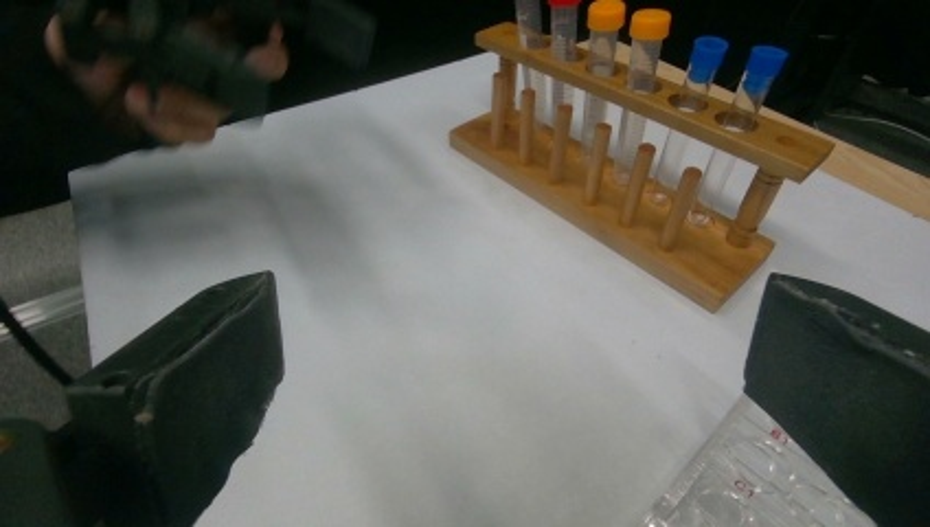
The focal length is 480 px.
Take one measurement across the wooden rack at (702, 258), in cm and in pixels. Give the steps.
Actual size ≈ 20.9 cm
Edges: (500, 67), (761, 221)
Size in the image = √((761 − 500)² + (221 − 67)²) = 303 px
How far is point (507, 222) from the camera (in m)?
0.334
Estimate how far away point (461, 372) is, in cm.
25.2
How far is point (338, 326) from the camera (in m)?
0.275
